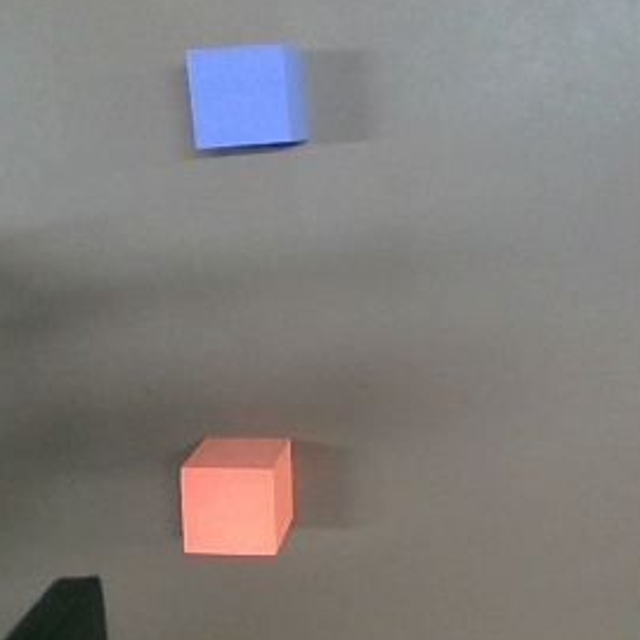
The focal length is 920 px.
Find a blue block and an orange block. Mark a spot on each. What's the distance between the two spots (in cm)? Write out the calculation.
Blue block: pixel (244, 88), depth ≈ 55.1 cm
Orange block: pixel (237, 478), depth ≈ 59.4 cm
Difference in the image plane ≈ 24.6 cm
Depth difference = 59.4 − 55.1 = 4.3 cm
Distance = √(difference in the image plane² + depth difference²) = √(24.6² + 4.3²) = 25.0 cm
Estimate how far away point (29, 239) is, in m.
0.637
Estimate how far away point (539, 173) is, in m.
0.613
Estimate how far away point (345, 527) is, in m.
0.661
